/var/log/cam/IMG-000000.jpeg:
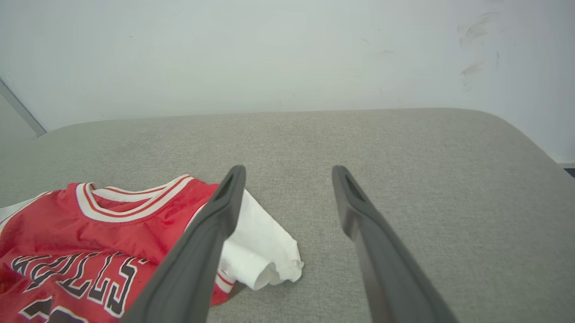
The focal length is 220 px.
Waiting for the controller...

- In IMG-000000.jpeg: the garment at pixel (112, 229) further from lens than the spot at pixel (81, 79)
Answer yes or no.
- no
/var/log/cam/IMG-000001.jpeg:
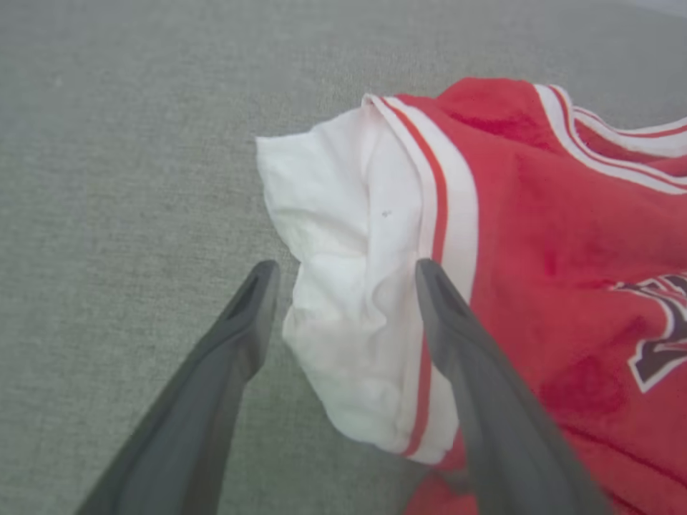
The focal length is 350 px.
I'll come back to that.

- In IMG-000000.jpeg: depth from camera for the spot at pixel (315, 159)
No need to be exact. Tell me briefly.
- It's 32 centimetres away.
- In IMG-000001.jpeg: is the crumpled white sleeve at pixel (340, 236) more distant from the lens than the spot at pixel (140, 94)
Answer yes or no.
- no
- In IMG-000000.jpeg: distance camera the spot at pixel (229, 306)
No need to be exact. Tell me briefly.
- About 19 centimetres.
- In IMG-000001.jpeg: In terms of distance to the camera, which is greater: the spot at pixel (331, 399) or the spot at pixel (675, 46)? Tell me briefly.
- My answer is the spot at pixel (675, 46).
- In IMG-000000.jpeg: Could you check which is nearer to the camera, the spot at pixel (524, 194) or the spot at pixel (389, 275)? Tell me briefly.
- That would be the spot at pixel (389, 275).
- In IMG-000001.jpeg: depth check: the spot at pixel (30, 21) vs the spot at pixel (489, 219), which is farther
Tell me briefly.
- The spot at pixel (30, 21), by depth.
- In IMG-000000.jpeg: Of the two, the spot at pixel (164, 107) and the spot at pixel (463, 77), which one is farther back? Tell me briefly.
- The spot at pixel (164, 107) is more distant.
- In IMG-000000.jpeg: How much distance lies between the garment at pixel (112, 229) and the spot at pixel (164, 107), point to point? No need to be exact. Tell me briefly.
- About 54 centimetres, straight-line.
